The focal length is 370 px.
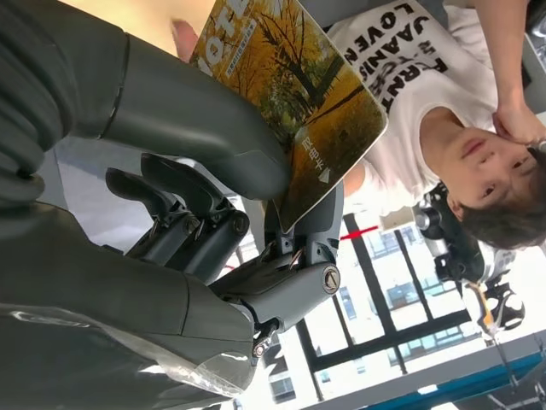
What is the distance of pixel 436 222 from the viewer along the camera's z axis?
1698mm

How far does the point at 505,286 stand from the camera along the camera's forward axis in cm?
170.9

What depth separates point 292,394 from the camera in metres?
4.31

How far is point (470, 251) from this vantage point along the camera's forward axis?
1647 mm

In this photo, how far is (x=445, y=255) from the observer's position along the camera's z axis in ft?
5.48

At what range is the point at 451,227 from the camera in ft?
5.50

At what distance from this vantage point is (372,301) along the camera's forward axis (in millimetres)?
4307

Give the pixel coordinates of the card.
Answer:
(292, 93)
